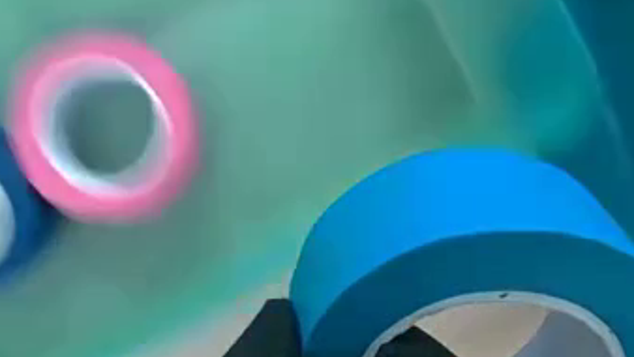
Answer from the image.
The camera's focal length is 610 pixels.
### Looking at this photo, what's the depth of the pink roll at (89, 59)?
20 centimetres

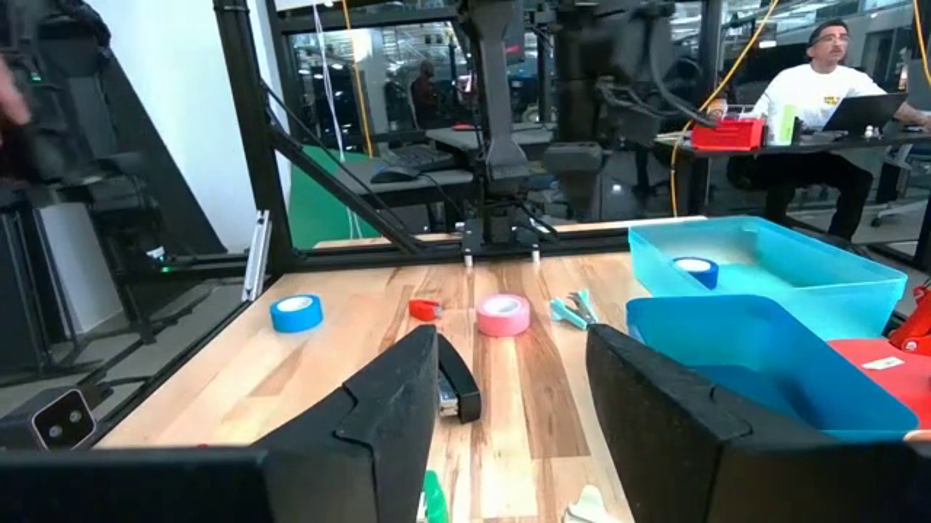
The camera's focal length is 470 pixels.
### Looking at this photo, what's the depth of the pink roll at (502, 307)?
55 centimetres

